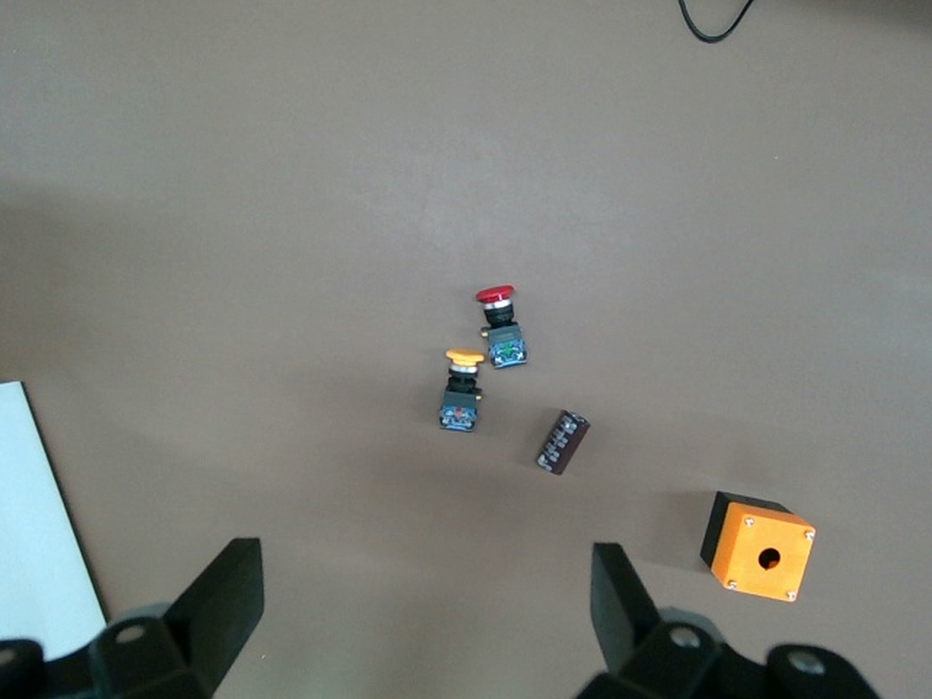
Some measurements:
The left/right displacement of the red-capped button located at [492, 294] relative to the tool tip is 1.5in right.
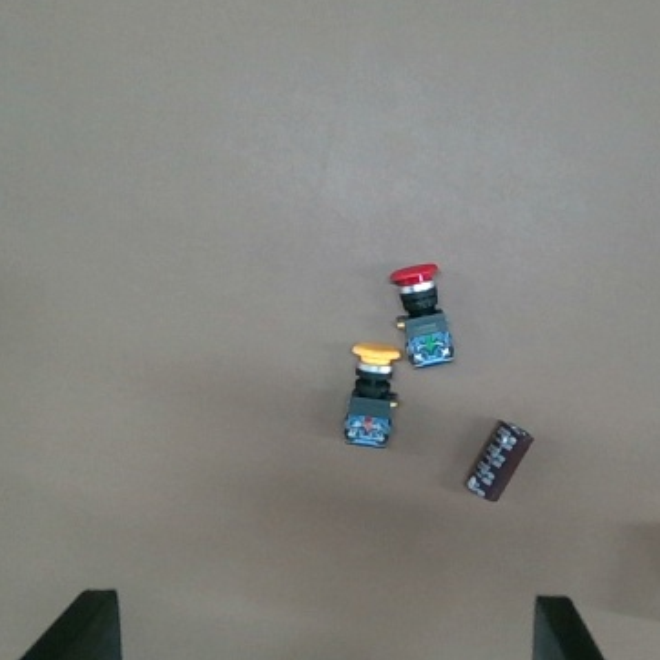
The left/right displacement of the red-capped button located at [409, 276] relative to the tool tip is 1.5in right.
